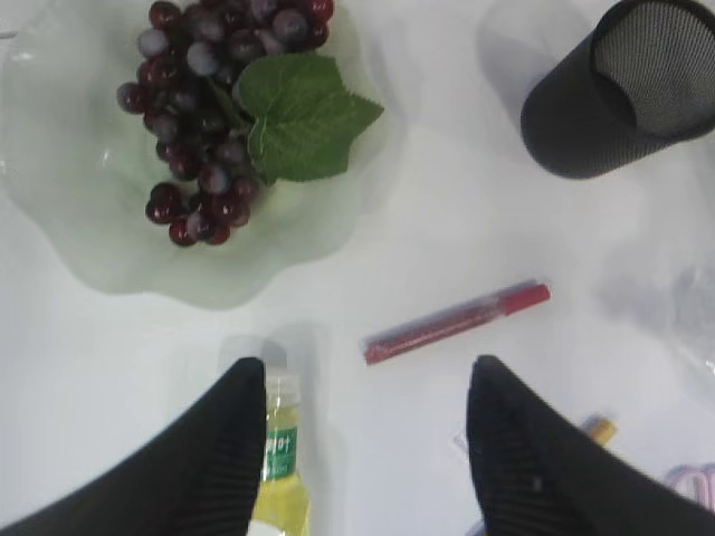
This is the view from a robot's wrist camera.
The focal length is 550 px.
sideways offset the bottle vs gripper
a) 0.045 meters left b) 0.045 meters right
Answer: a
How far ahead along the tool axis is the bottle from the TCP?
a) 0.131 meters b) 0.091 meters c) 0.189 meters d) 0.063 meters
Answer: a
